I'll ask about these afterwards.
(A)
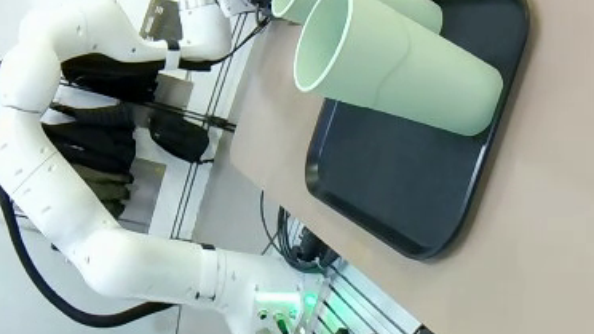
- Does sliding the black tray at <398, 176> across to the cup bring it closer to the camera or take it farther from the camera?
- Closer
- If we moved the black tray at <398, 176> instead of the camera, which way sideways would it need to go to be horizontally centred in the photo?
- Left
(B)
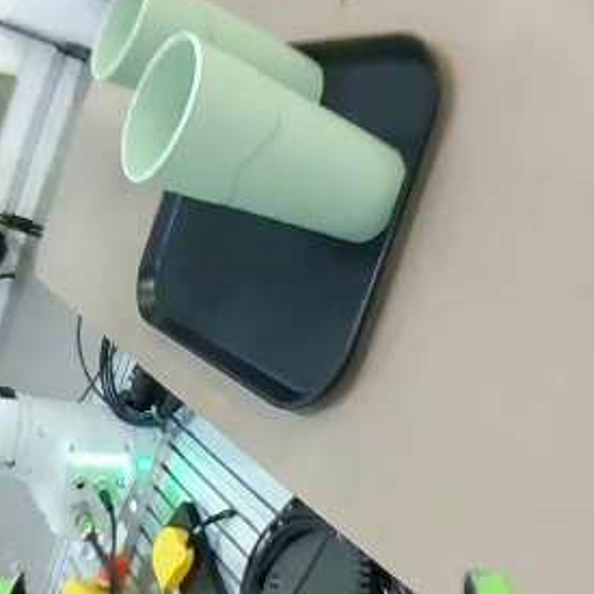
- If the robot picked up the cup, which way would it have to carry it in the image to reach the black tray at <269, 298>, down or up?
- Down
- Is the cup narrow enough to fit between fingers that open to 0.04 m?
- Nope
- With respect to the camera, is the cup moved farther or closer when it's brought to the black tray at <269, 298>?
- Farther
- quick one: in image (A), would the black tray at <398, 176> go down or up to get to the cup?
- Up
